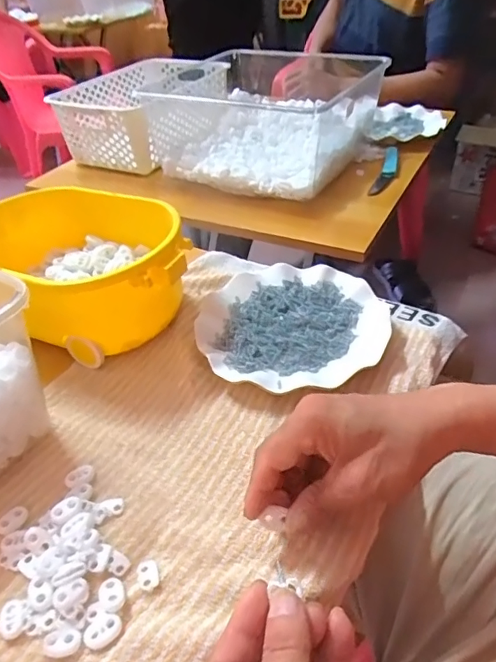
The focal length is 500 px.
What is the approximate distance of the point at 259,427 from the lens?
41.1 cm

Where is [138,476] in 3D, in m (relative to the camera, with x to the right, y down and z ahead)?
(-0.084, 0.112, 0.385)

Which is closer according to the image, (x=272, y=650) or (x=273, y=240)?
(x=272, y=650)

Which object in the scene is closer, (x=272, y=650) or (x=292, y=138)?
(x=272, y=650)

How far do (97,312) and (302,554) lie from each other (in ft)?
0.857

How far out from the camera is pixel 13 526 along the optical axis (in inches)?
14.01

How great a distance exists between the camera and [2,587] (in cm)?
33.0

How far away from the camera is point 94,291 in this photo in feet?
1.385

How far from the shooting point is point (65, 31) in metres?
2.213

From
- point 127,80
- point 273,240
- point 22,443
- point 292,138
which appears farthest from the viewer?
point 127,80

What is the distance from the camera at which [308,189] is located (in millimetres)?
688

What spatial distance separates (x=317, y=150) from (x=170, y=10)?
1332mm

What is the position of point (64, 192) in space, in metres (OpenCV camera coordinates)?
(-0.207, -0.156, 0.563)

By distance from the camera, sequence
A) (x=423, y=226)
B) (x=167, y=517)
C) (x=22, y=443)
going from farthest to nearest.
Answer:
1. (x=423, y=226)
2. (x=22, y=443)
3. (x=167, y=517)

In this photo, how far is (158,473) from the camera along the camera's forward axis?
38.6cm

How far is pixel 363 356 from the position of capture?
447mm

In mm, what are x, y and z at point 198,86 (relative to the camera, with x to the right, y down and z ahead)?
(-92, -455, 928)

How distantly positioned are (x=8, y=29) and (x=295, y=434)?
1.975m

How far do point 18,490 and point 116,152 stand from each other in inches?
24.10

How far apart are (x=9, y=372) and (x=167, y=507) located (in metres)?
0.150

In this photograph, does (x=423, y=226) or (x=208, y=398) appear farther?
(x=423, y=226)

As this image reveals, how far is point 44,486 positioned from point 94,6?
2.630m

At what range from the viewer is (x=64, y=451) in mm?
408
